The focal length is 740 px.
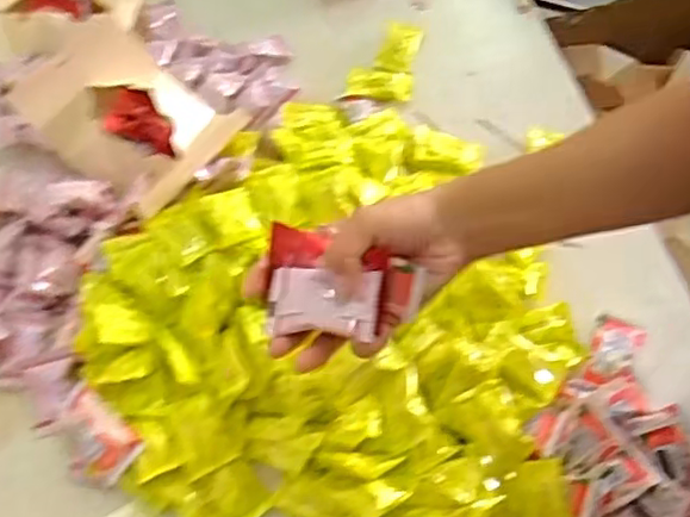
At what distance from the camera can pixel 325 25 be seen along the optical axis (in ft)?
2.68

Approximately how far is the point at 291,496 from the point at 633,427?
10.09 inches

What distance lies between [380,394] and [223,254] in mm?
170

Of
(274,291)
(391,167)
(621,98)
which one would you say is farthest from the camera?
(621,98)

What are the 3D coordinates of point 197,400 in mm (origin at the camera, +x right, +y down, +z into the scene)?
(-110, 106, 587)

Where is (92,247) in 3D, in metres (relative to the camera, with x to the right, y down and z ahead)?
(-0.211, -0.012, 0.654)

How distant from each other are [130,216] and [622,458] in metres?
0.44

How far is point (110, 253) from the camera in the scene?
2.108 ft

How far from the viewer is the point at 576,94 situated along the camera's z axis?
74.3 centimetres

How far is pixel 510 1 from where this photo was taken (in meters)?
0.78

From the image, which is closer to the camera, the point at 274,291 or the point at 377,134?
the point at 274,291

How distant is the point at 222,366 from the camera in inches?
24.03

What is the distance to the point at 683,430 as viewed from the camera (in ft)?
1.78

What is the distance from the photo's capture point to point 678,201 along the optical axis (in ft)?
1.39

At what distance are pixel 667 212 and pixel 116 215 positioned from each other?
46.4 centimetres

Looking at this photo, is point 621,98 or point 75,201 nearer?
point 75,201

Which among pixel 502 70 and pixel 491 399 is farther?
pixel 502 70

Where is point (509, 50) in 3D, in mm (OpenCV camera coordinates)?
(176, -222, 764)

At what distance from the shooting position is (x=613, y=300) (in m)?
0.62

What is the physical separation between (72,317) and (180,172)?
0.497ft

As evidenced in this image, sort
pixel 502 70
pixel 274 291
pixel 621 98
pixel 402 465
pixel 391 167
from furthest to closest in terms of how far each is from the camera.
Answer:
pixel 621 98
pixel 502 70
pixel 391 167
pixel 402 465
pixel 274 291

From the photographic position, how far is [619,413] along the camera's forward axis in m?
0.54

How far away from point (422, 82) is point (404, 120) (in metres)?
0.06
